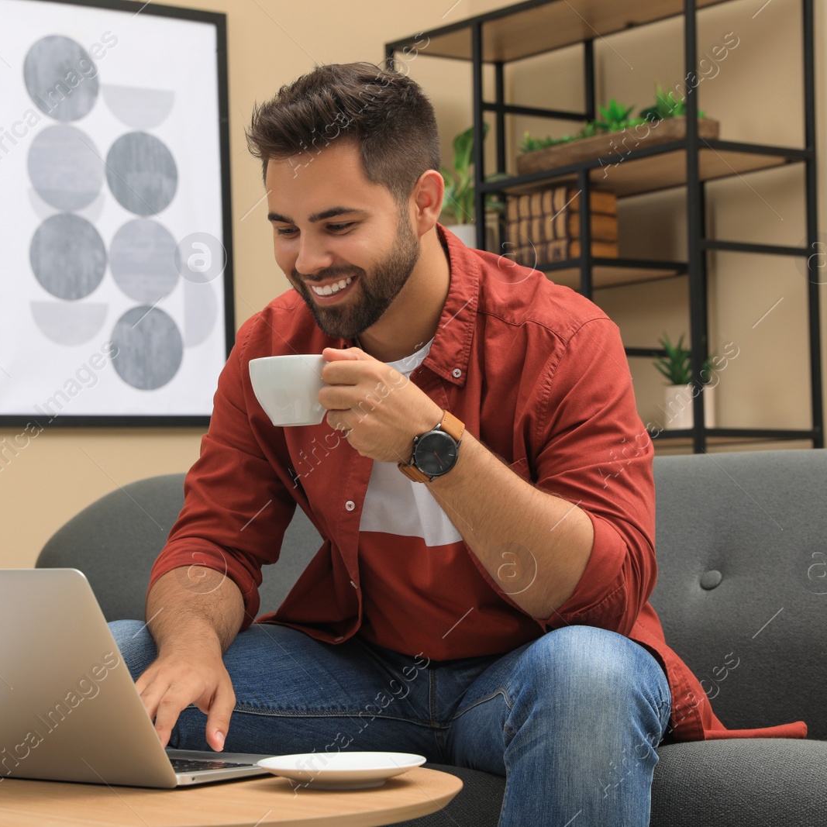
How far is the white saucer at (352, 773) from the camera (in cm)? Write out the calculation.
Edges: (257, 763), (423, 763)
Actual span ≈ 13.7 cm
Apparent span = 423 - 257 = 166 px
Focal length ≈ 1280 px
Distance from the camera = focal length · actual span / apparent span = 1280 · 13.7 / 166 = 105.6 cm
